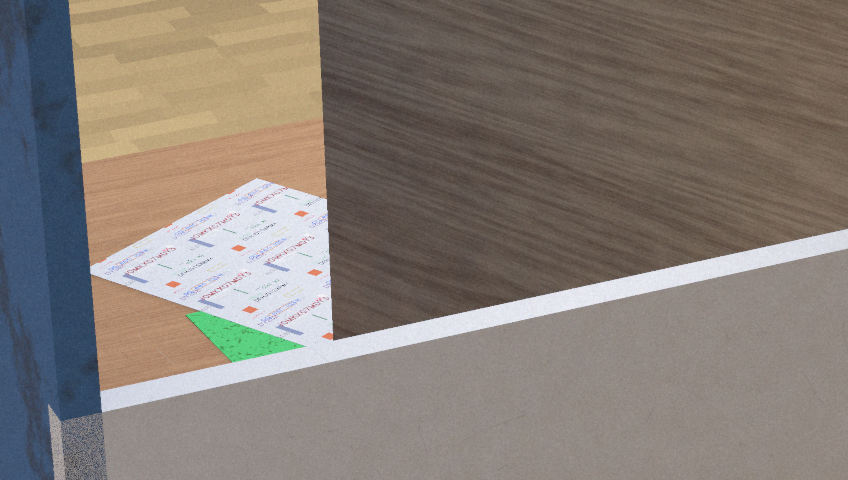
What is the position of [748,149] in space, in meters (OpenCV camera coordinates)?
(0.189, -0.053, 1.880)

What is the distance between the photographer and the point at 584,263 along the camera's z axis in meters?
2.009

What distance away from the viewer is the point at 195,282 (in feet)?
8.142

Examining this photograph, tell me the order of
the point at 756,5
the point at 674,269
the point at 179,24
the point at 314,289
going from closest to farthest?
1. the point at 674,269
2. the point at 756,5
3. the point at 314,289
4. the point at 179,24

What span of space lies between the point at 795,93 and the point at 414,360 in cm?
38.9

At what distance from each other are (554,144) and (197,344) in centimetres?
48.7

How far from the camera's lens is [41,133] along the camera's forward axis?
1.424 metres

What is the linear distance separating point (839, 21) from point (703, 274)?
0.257 meters

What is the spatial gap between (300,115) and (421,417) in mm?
3095

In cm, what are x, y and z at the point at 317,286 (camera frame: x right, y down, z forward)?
(-8.1, 3.6, 246.9)

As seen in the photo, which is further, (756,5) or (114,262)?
(114,262)

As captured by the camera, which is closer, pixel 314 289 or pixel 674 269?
pixel 674 269

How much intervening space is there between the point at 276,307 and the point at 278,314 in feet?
0.039

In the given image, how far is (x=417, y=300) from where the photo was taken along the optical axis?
2133 mm

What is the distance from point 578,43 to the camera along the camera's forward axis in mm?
1949

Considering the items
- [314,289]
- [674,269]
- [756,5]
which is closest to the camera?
[674,269]

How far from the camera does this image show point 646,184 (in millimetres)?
1948

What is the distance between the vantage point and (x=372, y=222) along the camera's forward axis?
2139 millimetres

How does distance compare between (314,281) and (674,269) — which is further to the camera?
(314,281)

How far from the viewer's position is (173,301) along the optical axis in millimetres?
2453

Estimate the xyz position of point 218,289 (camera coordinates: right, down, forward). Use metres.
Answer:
(-0.157, 0.038, 2.470)

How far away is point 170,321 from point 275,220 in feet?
0.613

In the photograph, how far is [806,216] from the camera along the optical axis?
1866 mm
